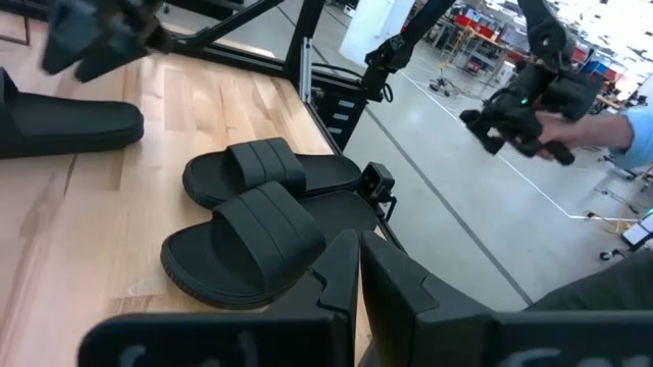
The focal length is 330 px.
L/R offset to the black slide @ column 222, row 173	left 12.8cm
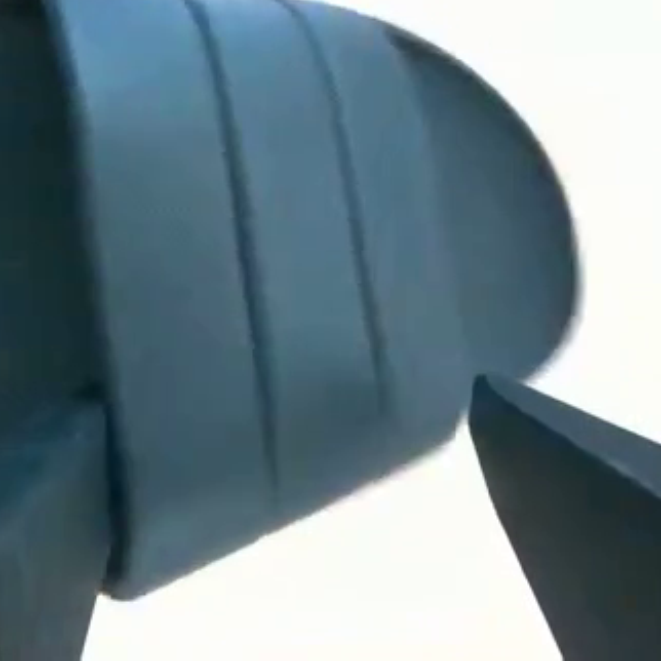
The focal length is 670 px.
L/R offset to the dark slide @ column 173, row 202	left 2.3cm
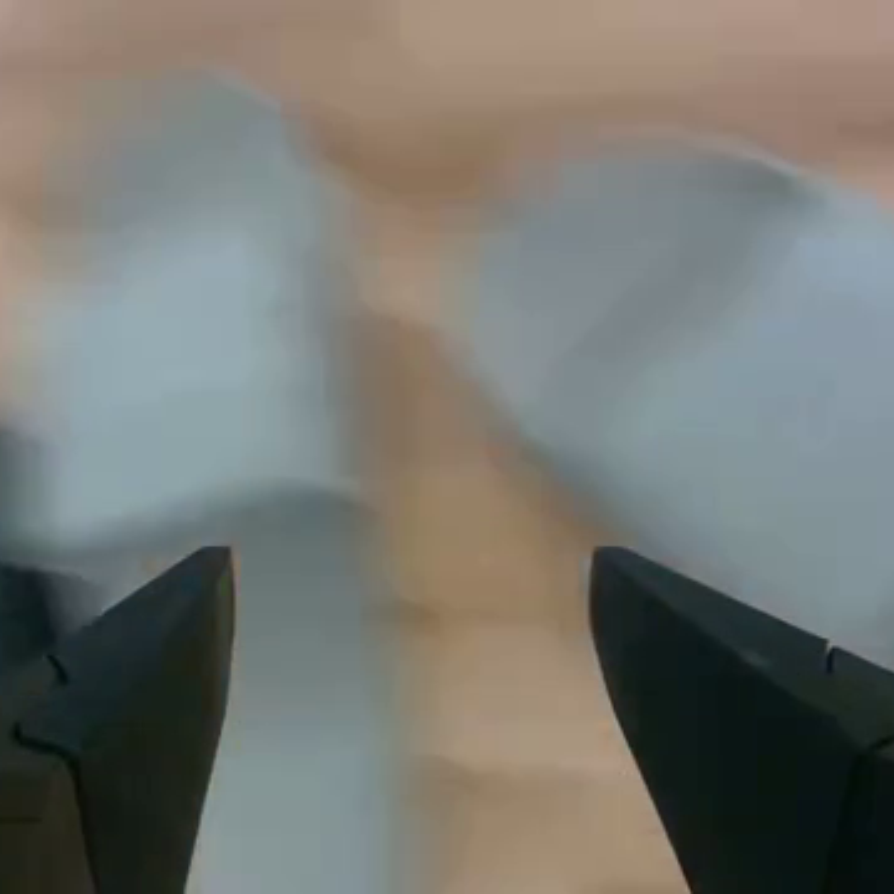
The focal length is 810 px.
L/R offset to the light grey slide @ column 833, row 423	right 12.0cm
